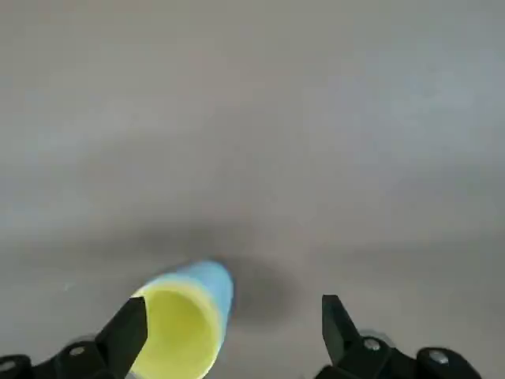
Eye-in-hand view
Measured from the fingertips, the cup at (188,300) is 97 millimeters away.
